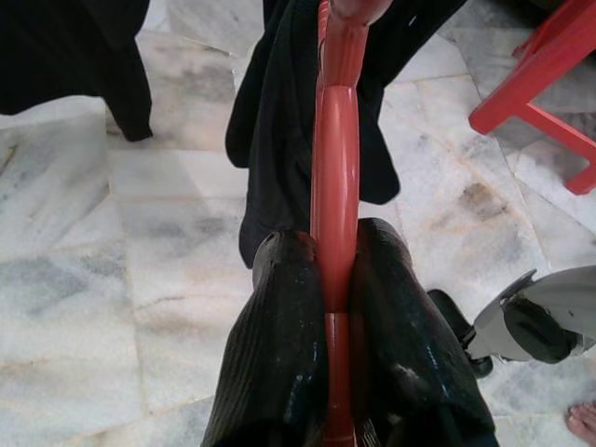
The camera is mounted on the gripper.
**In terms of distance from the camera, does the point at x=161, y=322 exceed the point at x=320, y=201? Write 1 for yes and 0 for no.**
1

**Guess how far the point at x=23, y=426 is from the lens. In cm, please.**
63.7

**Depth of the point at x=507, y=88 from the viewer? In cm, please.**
83.9

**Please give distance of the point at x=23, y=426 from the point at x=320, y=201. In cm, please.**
81.2

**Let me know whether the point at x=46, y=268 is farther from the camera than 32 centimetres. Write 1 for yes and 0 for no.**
1

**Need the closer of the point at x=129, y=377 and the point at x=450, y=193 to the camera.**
point at x=129, y=377

